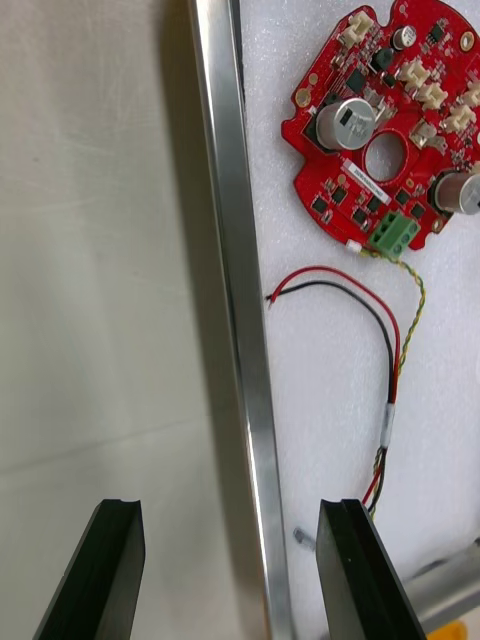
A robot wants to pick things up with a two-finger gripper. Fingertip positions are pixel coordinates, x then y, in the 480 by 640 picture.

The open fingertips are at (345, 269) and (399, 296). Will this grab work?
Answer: No

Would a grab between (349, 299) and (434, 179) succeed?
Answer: No

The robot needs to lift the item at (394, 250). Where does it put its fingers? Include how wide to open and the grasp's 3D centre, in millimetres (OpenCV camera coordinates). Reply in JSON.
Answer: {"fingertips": [[365, 227], [416, 247]], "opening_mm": 29, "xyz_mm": [64, -33, 157]}

